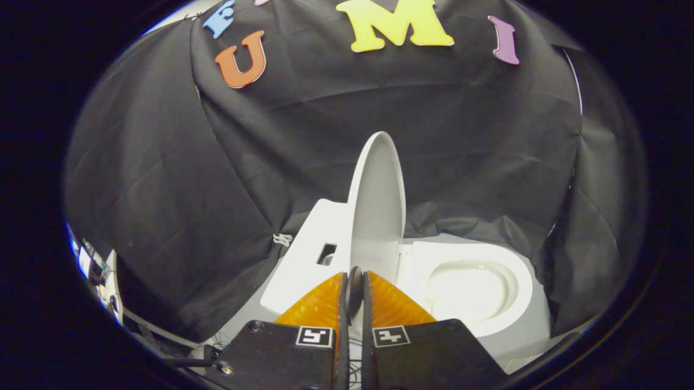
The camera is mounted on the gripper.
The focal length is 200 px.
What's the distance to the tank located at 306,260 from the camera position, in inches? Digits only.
16
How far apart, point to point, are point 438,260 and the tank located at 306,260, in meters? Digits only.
0.38
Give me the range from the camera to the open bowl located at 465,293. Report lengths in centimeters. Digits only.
48
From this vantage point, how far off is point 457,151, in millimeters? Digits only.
820
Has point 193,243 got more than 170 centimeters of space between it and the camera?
Nope.
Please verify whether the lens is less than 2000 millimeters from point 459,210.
Yep.
